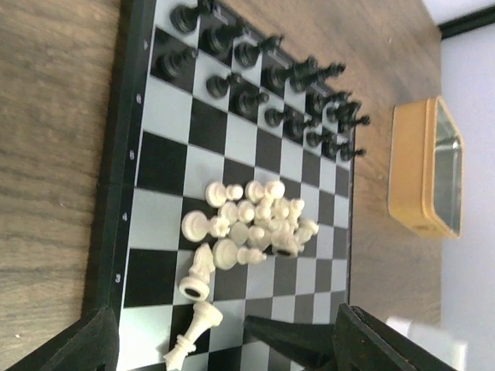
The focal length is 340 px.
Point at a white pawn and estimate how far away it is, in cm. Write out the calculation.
Location: (207, 316)
Edges: (166, 362), (213, 306)
Apparent size = √((213 − 166)² + (362 − 306)²) = 73 px
Real size ≈ 4.0 cm
Distance from the camera = focal length × real size ÷ apparent size = 340 × 4.0 ÷ 73 = 18.6 cm
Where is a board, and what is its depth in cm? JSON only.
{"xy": [176, 139], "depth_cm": 20.0}
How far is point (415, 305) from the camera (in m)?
0.560
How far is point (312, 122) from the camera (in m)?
0.277
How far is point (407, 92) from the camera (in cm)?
56.8
